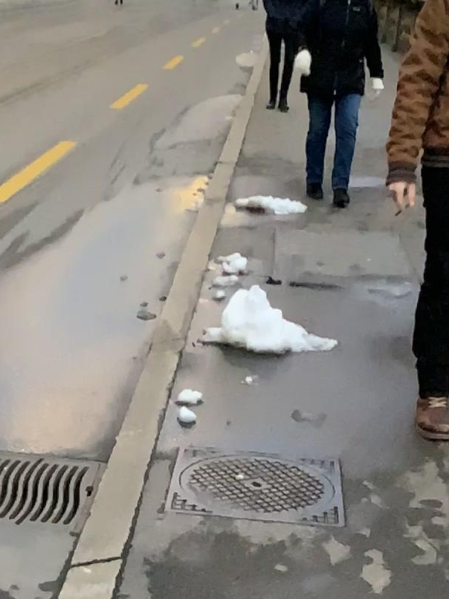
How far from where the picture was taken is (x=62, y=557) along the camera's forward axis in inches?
125

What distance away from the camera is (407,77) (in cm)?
394

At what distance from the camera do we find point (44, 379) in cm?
465

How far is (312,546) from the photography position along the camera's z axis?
3.20 meters

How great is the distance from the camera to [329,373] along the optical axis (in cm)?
464

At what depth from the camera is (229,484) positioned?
11.7 feet

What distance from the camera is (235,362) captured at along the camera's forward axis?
4.73 meters

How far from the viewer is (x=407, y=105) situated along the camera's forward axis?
3.93 meters
